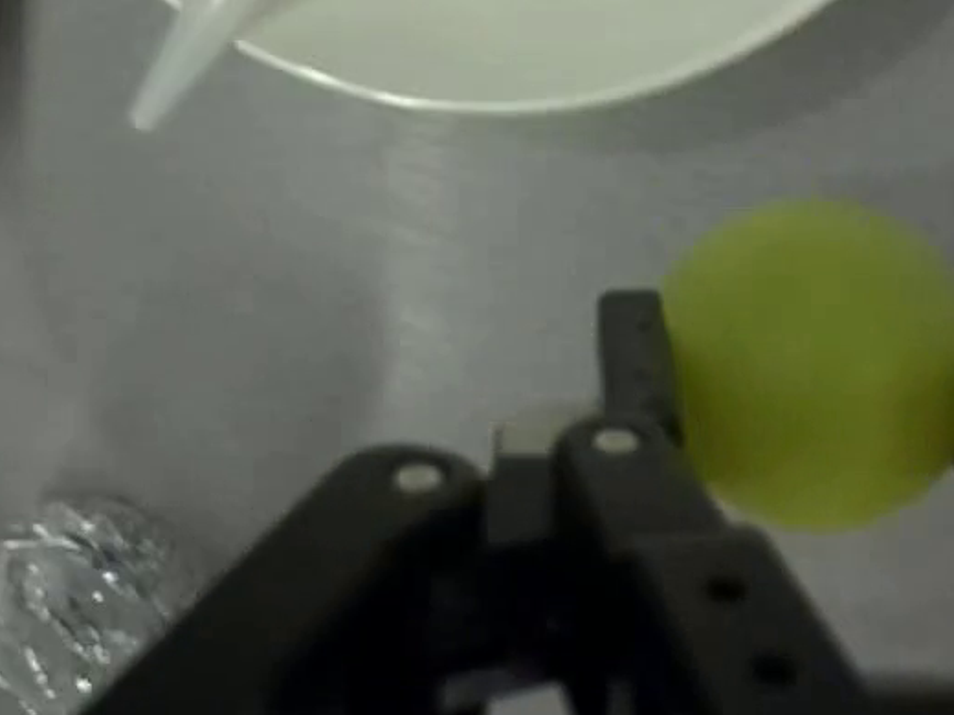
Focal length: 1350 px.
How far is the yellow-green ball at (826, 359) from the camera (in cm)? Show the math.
Actual size ~ 3.9 cm
Opposite edges: (803, 202), (852, 524)
Apparent size = sqrt((852 - 803)**2 + (524 - 202)**2) = 326 px
Distance = focal length * actual size / apparent size = 1350 * 3.9 / 326 = 16.2 cm
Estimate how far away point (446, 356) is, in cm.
33.7
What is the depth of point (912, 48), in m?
0.272
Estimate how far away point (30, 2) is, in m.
0.330
